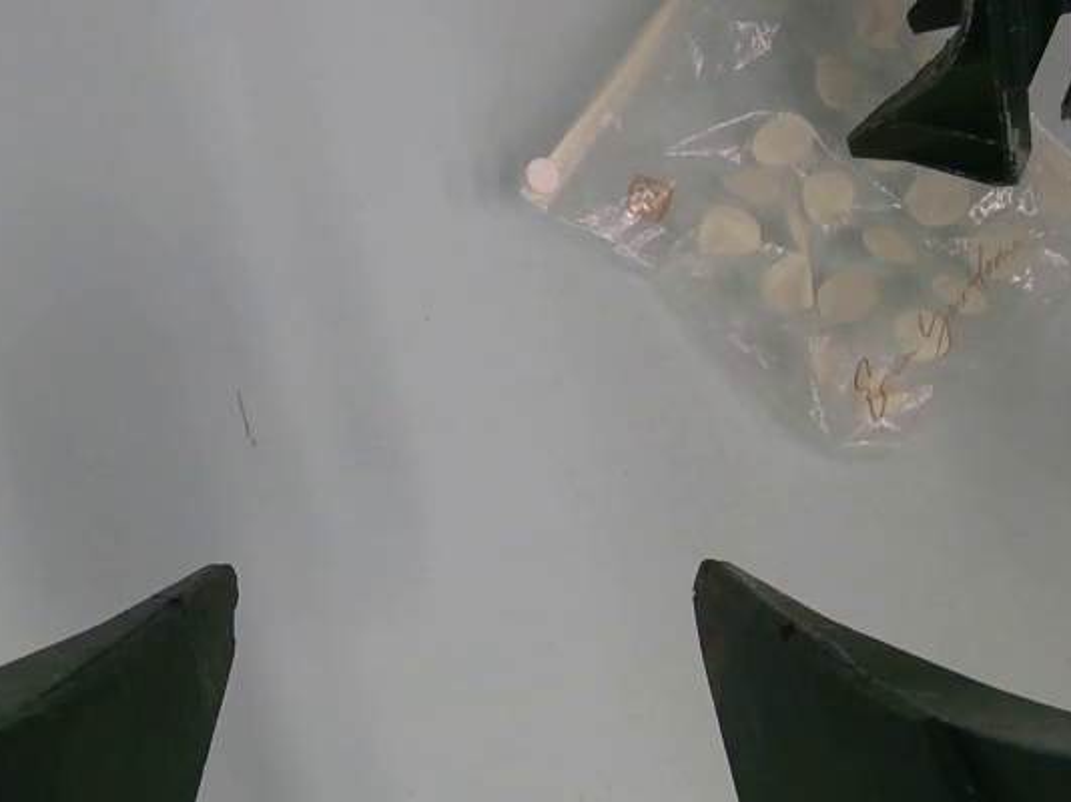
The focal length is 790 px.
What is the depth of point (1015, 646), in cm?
43.4
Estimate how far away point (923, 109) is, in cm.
34.4
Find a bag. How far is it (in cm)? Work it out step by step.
Pixel: (829, 259)
Edge pixels: (642, 36), (1009, 354)
Apparent size = sqrt((1009 - 642)**2 + (354 - 36)**2) = 486 px
True size ~ 26.6 cm
Depth = focal length * true size / apparent size = 790 * 26.6 / 486 = 43.2 cm
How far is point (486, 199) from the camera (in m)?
0.373
